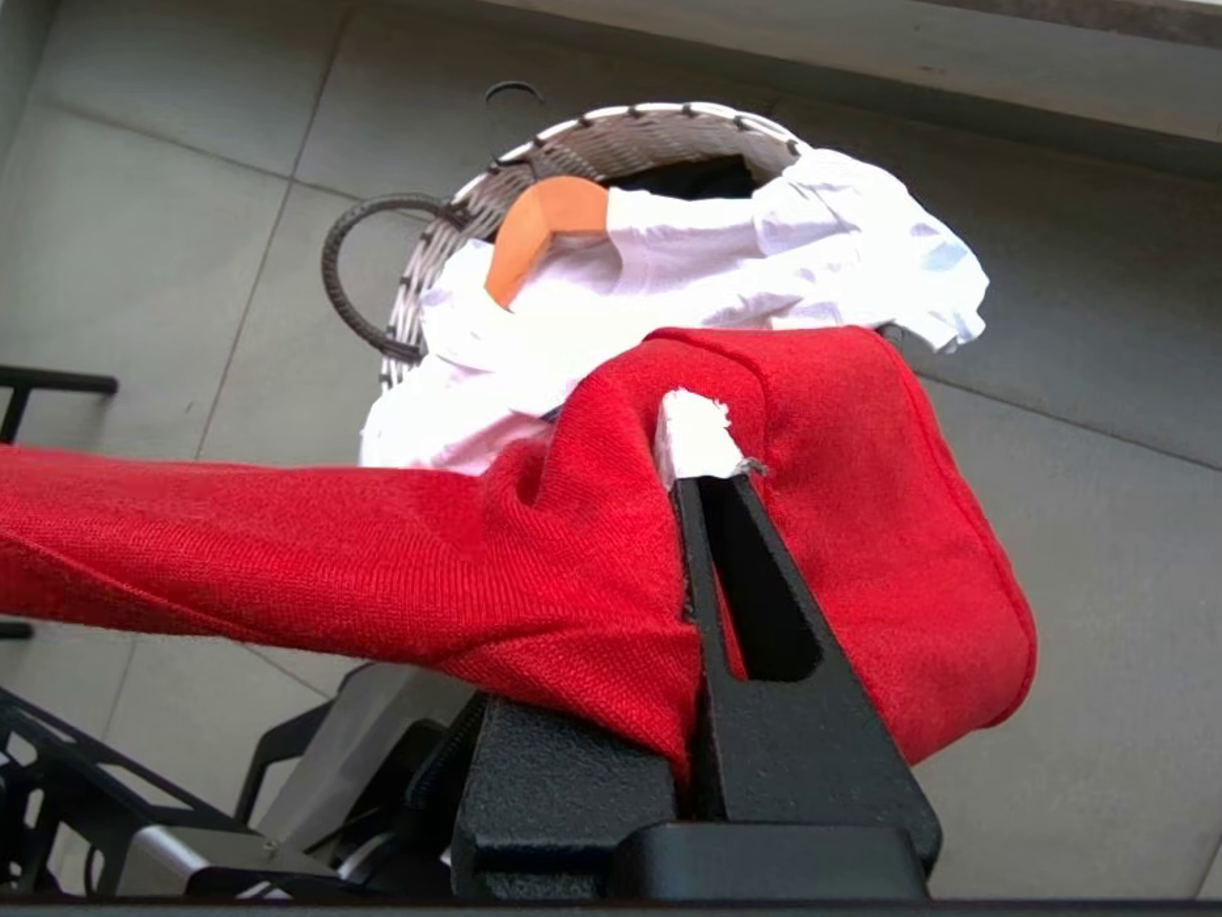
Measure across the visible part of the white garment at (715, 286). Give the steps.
True span ≈ 38.9 cm
Edges: (419, 364), (945, 227)
Apparent span = √((945 - 419)² + (364 - 227)²) = 544 px
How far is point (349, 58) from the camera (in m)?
1.149
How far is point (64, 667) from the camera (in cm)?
129.2
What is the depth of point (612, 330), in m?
0.609
